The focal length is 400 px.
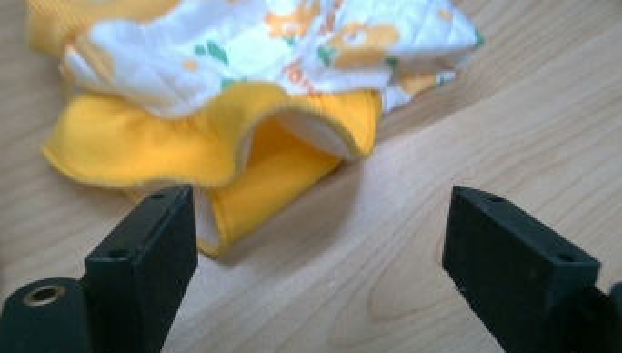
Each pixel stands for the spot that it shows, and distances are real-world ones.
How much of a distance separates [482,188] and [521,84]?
0.211ft

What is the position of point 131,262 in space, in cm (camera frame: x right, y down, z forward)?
(-2.9, 1.4, 6.1)

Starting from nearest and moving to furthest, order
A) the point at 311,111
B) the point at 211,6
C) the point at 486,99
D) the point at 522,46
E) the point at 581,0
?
the point at 311,111 < the point at 211,6 < the point at 486,99 < the point at 522,46 < the point at 581,0

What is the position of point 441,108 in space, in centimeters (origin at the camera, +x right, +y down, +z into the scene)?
(5.5, -2.9, 17.2)

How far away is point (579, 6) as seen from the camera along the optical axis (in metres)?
0.224

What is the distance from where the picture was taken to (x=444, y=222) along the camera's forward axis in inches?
5.59

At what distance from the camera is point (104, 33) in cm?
12.9

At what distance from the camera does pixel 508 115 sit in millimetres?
174

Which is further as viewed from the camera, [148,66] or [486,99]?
[486,99]

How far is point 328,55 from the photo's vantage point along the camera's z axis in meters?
0.140

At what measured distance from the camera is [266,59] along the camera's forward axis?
159 mm

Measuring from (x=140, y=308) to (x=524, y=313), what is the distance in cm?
6.6

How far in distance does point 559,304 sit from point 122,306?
2.80 inches

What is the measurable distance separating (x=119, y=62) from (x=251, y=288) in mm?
86

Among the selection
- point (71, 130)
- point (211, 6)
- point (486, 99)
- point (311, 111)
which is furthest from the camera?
point (486, 99)

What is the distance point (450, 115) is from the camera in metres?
0.170

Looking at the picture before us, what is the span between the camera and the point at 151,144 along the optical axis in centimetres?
13.3

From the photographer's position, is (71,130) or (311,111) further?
(71,130)

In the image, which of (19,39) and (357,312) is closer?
(357,312)

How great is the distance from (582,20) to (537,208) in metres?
0.128

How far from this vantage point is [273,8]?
0.183 metres

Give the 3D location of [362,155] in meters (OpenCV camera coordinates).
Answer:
(0.016, -0.006, 0.125)

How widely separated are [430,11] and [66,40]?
13.2cm
